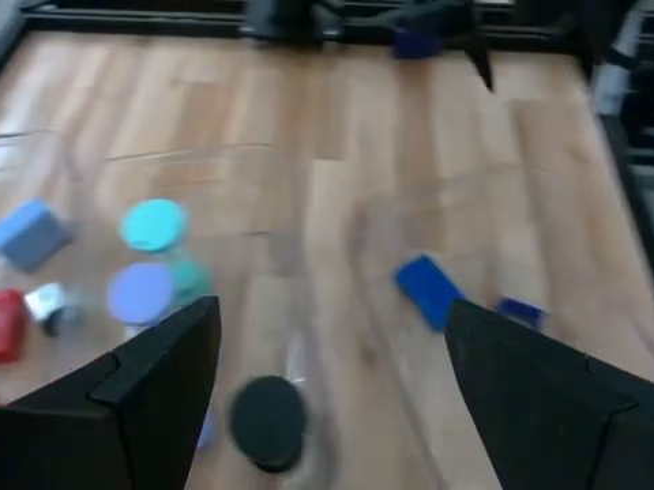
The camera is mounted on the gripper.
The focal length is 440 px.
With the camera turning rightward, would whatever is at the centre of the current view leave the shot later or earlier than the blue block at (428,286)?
earlier
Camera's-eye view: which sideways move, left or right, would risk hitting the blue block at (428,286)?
right
